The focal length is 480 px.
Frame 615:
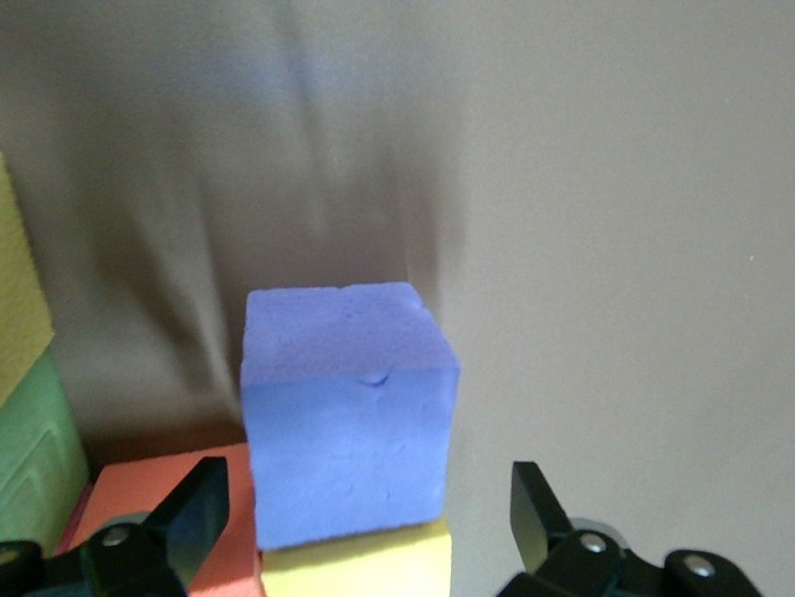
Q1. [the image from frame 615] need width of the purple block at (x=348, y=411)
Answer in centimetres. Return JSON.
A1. {"value_cm": 5.5}

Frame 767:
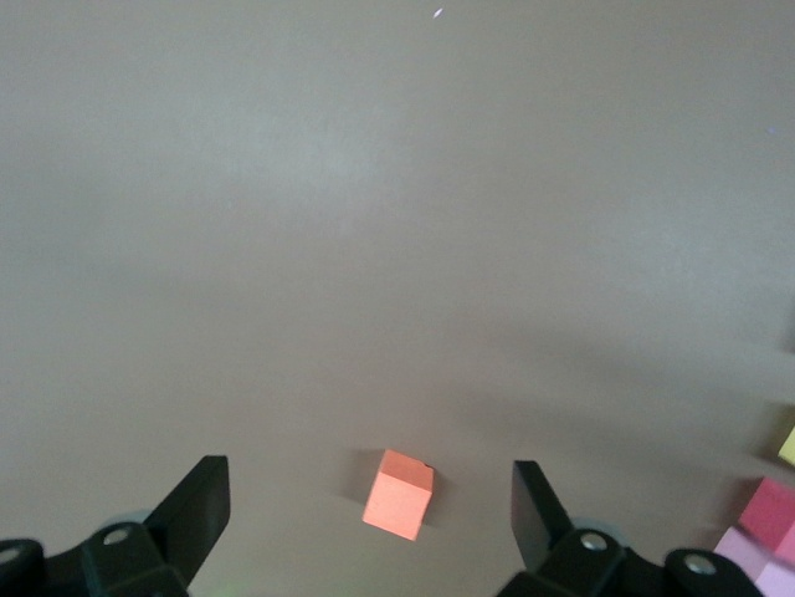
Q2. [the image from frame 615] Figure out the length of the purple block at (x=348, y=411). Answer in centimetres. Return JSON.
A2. {"value_cm": 7.9}

